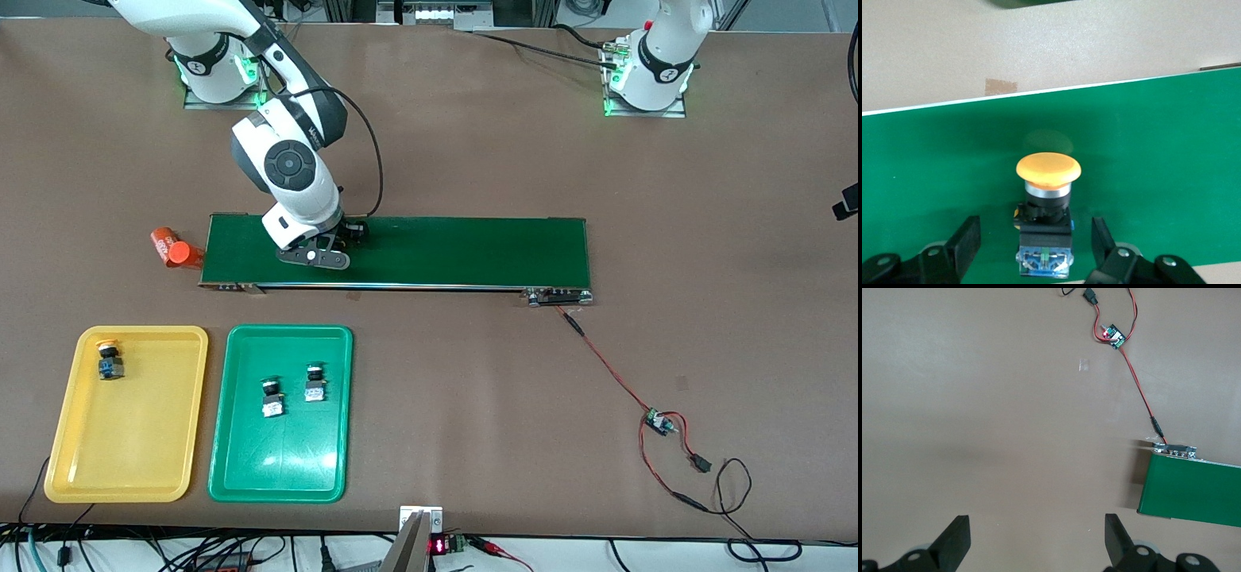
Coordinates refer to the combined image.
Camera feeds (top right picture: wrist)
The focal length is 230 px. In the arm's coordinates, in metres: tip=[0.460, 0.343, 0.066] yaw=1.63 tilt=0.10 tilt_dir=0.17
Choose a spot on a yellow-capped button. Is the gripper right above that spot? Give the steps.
Yellow-capped button: pixel (1048, 169)
Where the gripper would land: (1037, 226)
Error right in the picture ≈ 0.008 m
Error up in the picture ≈ 0.050 m
Picture right, in the arm's axes = (cos(yaw), sin(yaw)) = (cos(1.63), sin(1.63)) = (-0.059, 0.998)
Picture up, in the arm's axes = (-sin(yaw), cos(yaw)) = (-0.998, -0.059)
Move = error right × picture right + error up × picture up = 0.008 × (-0.059, 0.998) + 0.050 × (-0.998, -0.059) = (-0.050, 0.005) m
New position = tip + move = (0.460, 0.343) + (-0.050, 0.005) = (0.410, 0.348) m
Distance to move = √((-0.050)² + 0.005²) = 0.050 m
Lined up (within 0.02 m)? 0.050 ≥ 0.02, so no
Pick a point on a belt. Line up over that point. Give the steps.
Belt: pixel (1170, 147)
Where the gripper would land: (1037, 226)
Error right in the picture ≈ 0.092 m
Error up in the picture ≈ 0.057 m
Picture right, in the arm's axes = (cos(yaw), sin(yaw)) = (cos(1.63), sin(1.63)) = (-0.059, 0.998)
Picture up, in the arm's axes = (-sin(yaw), cos(yaw)) = (-0.998, -0.059)
Move = error right × picture right + error up × picture up = 0.092 × (-0.059, 0.998) + 0.057 × (-0.998, -0.059) = (-0.062, 0.088) m
New position = tip + move = (0.460, 0.343) + (-0.062, 0.088) = (0.398, 0.431) m
Distance to move = √((-0.062)² + 0.088²) = 0.108 m
Lined up to begin with (within 0.02 m)? 0.108 ≥ 0.02, so no
